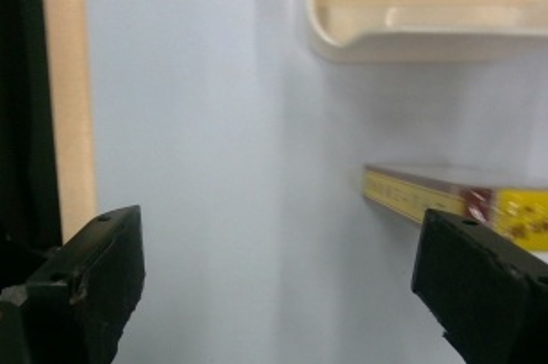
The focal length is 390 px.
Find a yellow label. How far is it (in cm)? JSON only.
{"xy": [545, 218], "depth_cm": 13.8}
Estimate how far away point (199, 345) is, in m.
0.281
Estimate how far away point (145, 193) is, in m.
0.263
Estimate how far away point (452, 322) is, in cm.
8.6
